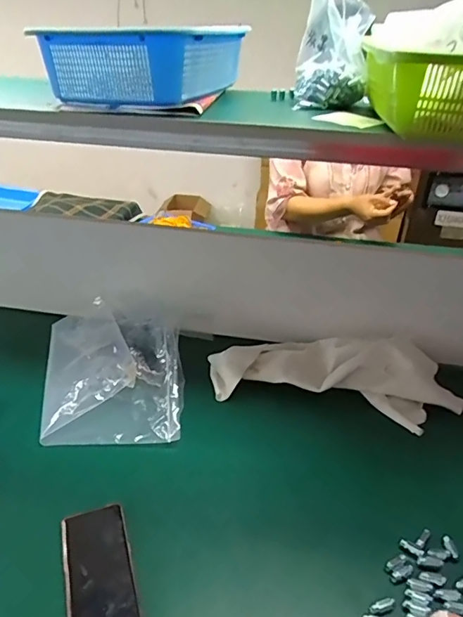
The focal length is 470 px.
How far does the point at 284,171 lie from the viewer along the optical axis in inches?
53.81

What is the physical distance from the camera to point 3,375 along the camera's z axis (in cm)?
83.9

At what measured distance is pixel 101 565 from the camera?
559 mm

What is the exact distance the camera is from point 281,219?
1460 millimetres

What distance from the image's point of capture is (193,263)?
875 mm

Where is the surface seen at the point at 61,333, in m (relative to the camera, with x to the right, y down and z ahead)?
(-0.331, 0.049, 0.922)

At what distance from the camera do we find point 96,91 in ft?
2.09

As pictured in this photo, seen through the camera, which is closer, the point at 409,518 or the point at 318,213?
the point at 409,518

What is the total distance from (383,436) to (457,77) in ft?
1.75

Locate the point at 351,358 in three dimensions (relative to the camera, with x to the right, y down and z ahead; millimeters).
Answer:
(211, 87, 834)

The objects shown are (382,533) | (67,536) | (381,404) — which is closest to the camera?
(67,536)

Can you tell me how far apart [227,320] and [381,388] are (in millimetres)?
316

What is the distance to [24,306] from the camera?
101.8cm

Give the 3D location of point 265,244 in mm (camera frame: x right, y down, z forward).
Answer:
(62, -115, 857)

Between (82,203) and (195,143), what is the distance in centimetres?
85.2

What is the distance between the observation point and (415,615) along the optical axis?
0.53 m

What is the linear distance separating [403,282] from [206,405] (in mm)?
422

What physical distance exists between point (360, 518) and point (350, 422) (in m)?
0.15

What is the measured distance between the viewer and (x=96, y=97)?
2.106 feet

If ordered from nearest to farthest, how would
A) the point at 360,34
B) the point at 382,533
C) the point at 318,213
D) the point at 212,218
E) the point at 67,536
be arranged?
the point at 67,536 → the point at 360,34 → the point at 382,533 → the point at 318,213 → the point at 212,218

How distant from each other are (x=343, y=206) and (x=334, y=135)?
0.69 m

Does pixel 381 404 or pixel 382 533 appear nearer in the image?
pixel 382 533

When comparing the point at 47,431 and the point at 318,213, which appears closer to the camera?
the point at 47,431
